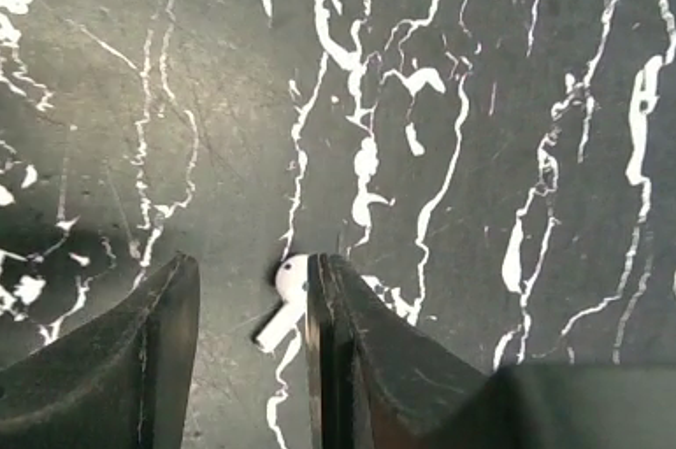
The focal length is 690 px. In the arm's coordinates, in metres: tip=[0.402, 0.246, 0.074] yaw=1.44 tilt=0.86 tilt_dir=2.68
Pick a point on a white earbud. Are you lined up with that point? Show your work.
White earbud: pixel (294, 269)
Going straight down, the gripper lands at: (183, 230)
Offset right in the image ≈ 0.035 m
Offset up in the image ≈ -0.014 m
Image right, in the arm's axes = (cos(yaw), sin(yaw)) = (cos(1.44), sin(1.44)) = (0.130, 0.991)
Image up, in the arm's axes = (-sin(yaw), cos(yaw)) = (-0.991, 0.130)
Move = offset right * image right + offset up * image up = 0.035 * (0.130, 0.991) + (-0.014) * (-0.991, 0.130) = (0.018, 0.033) m
New position = tip + move = (0.402, 0.246) + (0.018, 0.033) = (0.420, 0.279) m
Distance to move = sqrt(0.018^2 + 0.033^2) = 0.038 m
Lined up (within 0.02 m)? 0.038 >= 0.02, so no
